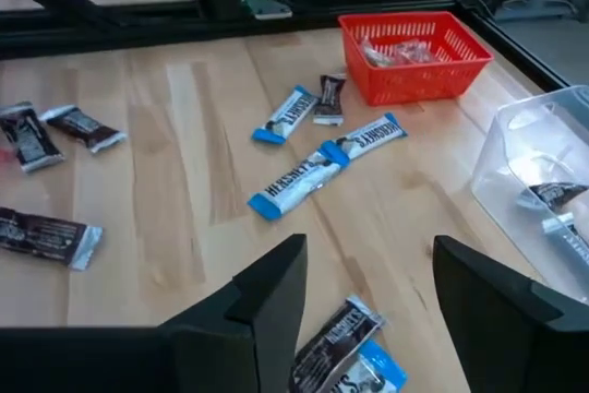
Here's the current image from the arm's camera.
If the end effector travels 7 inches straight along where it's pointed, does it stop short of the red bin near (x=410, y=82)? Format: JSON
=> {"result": true}
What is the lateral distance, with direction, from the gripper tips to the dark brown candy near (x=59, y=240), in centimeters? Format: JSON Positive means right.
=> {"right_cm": -21.5}
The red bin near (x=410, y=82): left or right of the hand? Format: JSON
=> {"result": "right"}
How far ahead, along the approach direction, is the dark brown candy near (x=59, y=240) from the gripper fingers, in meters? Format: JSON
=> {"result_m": 0.126}
